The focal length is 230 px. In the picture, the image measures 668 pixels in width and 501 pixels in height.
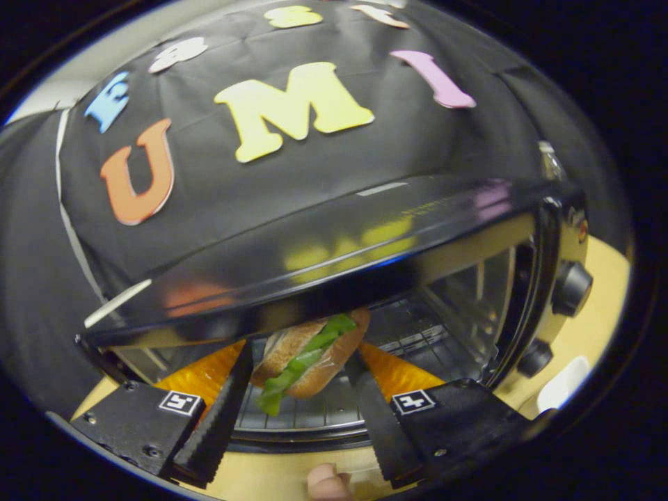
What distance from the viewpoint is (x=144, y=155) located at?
41.8 centimetres

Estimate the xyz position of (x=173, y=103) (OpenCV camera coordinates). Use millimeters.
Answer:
(-441, -509, 393)

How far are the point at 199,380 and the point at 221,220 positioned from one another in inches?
19.78

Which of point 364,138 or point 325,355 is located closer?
point 325,355

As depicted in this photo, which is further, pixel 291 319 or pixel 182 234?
pixel 182 234

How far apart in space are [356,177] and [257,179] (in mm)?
241

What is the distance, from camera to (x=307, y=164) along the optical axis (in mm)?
501

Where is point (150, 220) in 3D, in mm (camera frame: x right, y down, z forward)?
(-507, -103, 471)

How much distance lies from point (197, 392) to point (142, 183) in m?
0.67

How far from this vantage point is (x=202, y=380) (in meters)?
0.08

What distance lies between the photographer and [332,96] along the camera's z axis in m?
0.46

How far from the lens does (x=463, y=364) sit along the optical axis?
0.17 metres

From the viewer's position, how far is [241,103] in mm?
441

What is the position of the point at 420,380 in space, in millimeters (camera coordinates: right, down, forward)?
(46, 70, 87)

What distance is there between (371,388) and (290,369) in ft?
0.14

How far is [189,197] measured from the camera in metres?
0.48

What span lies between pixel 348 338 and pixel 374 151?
528 mm

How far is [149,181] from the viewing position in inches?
17.52

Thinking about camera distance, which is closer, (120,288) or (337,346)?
(337,346)

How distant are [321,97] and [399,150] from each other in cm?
25.6

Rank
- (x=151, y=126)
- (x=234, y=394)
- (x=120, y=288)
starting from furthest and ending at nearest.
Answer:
(x=120, y=288)
(x=151, y=126)
(x=234, y=394)

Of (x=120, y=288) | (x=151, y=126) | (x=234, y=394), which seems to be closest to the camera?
(x=234, y=394)

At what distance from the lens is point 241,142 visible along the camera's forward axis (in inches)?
18.50
